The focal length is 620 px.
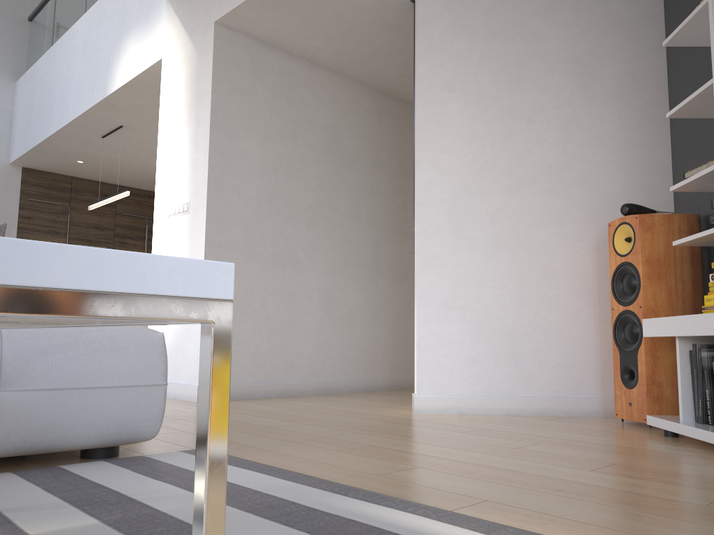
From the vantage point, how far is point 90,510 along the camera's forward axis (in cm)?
133

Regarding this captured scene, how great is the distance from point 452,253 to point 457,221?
18cm

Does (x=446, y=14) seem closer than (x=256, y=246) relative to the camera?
Yes

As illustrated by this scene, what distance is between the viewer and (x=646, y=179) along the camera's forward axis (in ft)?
11.4

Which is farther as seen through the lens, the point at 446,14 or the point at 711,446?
the point at 446,14

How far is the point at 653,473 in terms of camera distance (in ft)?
6.08

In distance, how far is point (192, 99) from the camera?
425 cm

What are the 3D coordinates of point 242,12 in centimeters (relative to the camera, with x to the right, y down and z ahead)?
(-75, -166, 402)

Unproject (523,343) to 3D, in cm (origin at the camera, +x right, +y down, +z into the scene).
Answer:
(91, 41, 338)

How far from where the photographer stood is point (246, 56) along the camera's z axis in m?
4.30

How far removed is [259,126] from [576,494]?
3402 mm

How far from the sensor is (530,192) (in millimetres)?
3477

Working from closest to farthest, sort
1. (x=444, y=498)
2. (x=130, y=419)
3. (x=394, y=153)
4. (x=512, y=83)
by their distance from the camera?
(x=444, y=498)
(x=130, y=419)
(x=512, y=83)
(x=394, y=153)

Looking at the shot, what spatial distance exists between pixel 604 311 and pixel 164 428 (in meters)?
2.35

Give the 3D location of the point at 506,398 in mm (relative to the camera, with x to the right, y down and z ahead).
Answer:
(805, 708, 3330)

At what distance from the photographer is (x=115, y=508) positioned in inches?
52.9

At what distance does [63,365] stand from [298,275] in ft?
8.85

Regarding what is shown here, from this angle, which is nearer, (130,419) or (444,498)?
(444,498)

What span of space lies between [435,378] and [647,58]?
2.20m

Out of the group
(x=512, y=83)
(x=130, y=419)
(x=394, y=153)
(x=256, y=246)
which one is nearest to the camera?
(x=130, y=419)

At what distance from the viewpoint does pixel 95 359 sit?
6.17 ft

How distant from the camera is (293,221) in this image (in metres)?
4.47

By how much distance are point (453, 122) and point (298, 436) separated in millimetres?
1999
